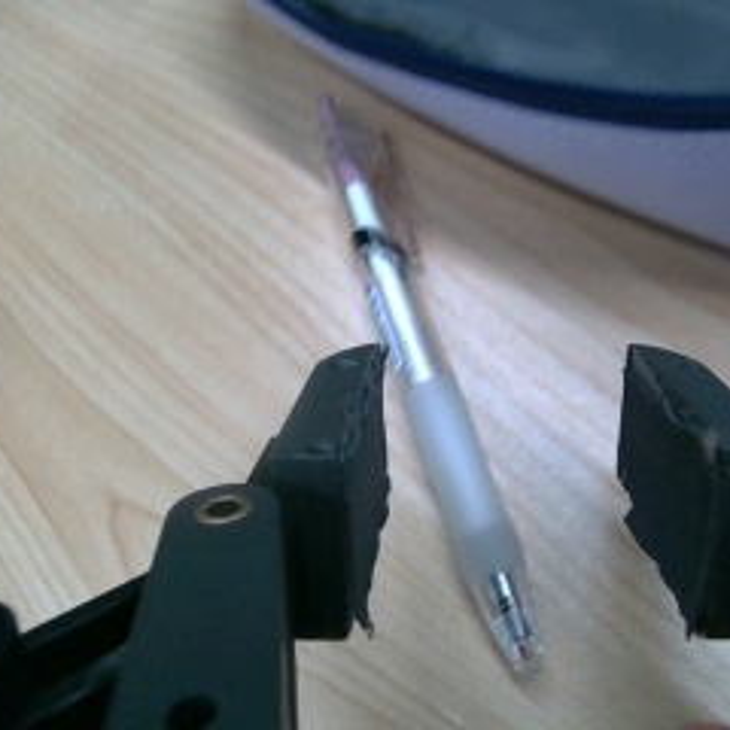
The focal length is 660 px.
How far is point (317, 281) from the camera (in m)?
0.156
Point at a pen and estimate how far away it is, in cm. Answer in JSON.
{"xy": [479, 527], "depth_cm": 12.0}
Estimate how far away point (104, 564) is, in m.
0.130
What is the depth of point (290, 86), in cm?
19.3
